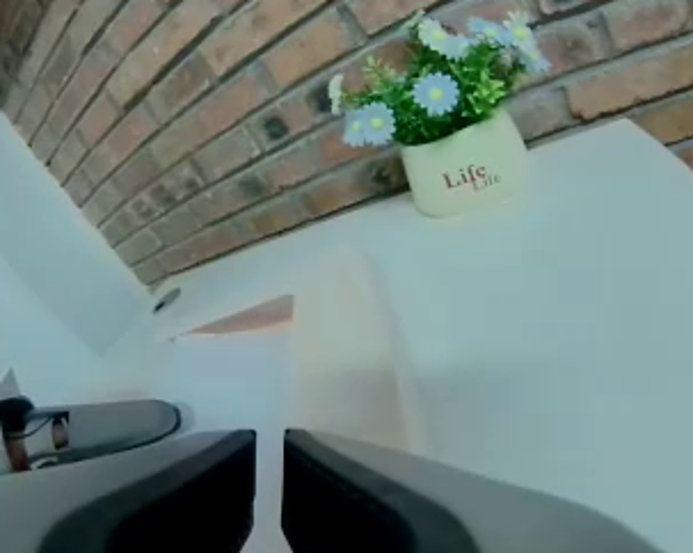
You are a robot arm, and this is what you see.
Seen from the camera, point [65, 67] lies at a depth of 15.2 inches.
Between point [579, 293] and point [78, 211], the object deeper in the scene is point [78, 211].
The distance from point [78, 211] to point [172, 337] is 20.3 inches.
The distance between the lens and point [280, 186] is 18.7 inches.
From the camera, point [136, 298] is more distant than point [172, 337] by 14.3 inches.
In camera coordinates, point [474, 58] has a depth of 9.7 inches.
